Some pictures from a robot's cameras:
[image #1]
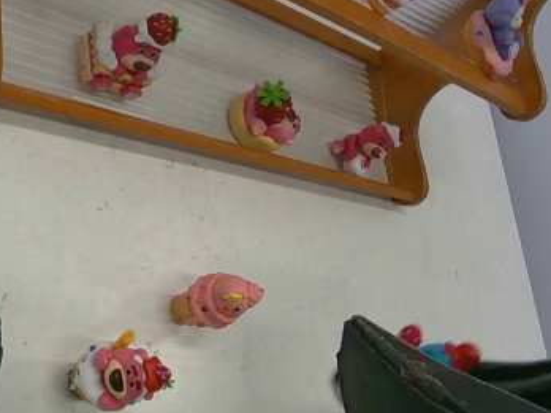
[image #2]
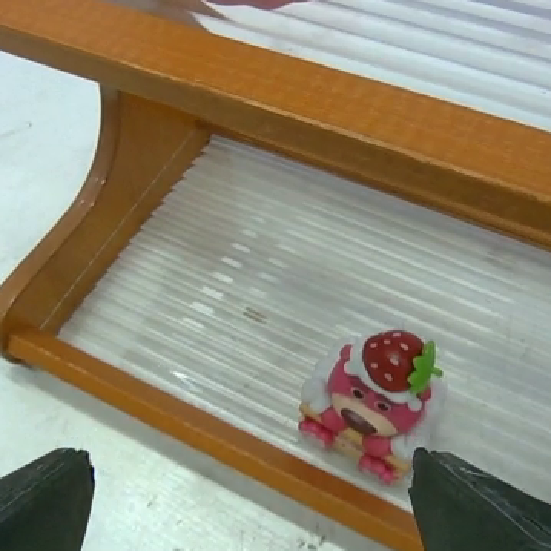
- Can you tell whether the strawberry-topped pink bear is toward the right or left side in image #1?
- Left.
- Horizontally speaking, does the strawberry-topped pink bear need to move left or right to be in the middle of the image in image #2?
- Left.
